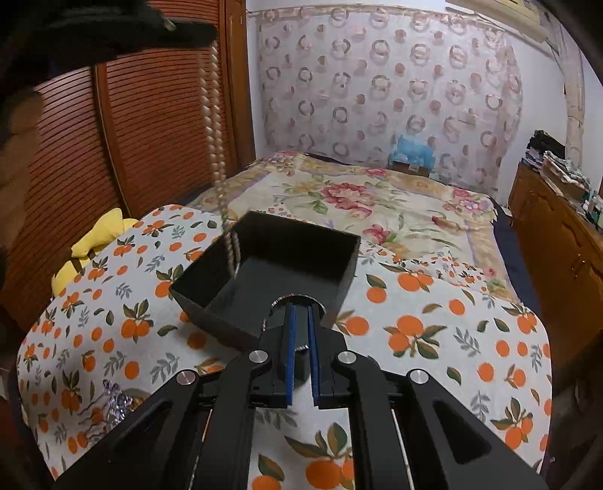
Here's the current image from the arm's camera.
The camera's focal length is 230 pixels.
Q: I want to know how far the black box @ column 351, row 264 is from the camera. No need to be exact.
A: 19 cm
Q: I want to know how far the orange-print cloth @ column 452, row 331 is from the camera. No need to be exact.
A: 19 cm
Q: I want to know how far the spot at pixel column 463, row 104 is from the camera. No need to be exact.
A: 118 cm
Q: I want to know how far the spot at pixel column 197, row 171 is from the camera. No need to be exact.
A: 103 cm
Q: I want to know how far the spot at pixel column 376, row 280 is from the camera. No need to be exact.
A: 24 cm
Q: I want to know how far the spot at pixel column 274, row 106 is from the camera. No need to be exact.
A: 186 cm
